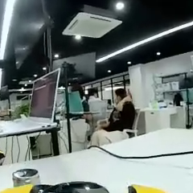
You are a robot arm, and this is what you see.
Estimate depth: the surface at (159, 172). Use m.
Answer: 0.39
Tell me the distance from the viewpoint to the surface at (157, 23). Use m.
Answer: 3.82
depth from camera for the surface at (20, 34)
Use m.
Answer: 0.88
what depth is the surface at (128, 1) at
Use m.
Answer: 2.95
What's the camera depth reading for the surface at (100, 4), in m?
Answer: 3.01
